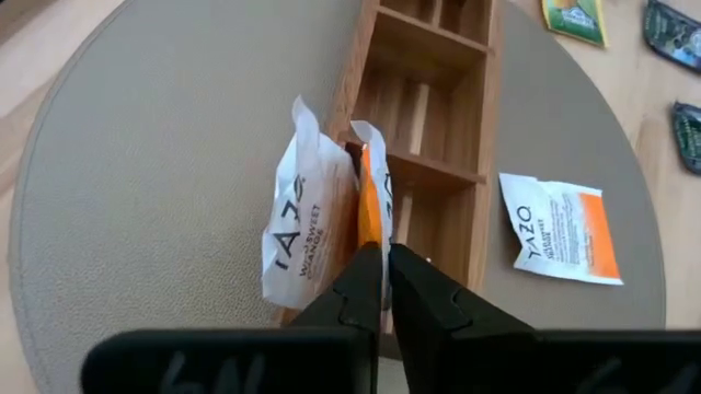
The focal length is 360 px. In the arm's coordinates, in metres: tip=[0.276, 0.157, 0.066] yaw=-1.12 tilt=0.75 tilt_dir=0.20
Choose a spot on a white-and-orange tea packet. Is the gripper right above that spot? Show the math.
White-and-orange tea packet: at (371, 186)
Spot straight below the gripper: (340, 291)
Gap right in the picture ≈ -0.007 m (as if seen from straight overhead; perspective puts the point's pixel right of the landing spot)
Gap up in the picture ≈ 0.019 m
Picture right, in the arm's axes = (cos(yaw), sin(yaw)) = (cos(-1.12), sin(-1.12)) = (0.436, -0.900)
Picture up, in the arm's axes = (-sin(yaw), cos(yaw)) = (0.900, 0.436)
Move = gap right × picture right + gap up × picture up = -0.007 × (0.436, -0.900) + 0.019 × (0.900, 0.436) = (0.014, 0.015) m
Target = tip + move = (0.276, 0.157) + (0.014, 0.015) = (0.290, 0.172) m
Length of the move = √(0.014² + 0.015²) = 0.021 m
Lined up (within 0.02 m)? 0.021 ≥ 0.02, so no
